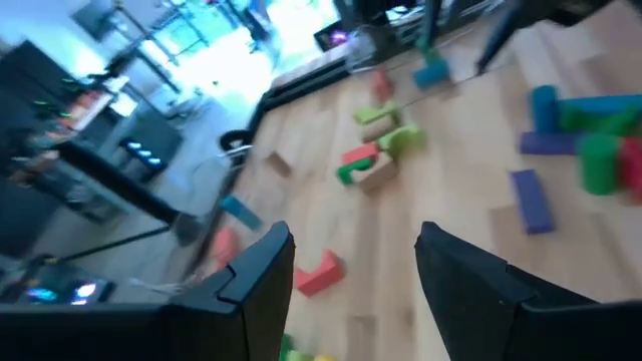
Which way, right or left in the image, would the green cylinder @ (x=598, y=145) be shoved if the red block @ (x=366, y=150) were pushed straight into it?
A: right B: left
A
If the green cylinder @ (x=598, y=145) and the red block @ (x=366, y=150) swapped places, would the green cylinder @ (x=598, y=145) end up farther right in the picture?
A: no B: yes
A
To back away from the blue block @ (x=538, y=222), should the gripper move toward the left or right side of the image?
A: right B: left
B
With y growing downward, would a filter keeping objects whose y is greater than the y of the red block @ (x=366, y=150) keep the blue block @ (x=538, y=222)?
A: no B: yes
B
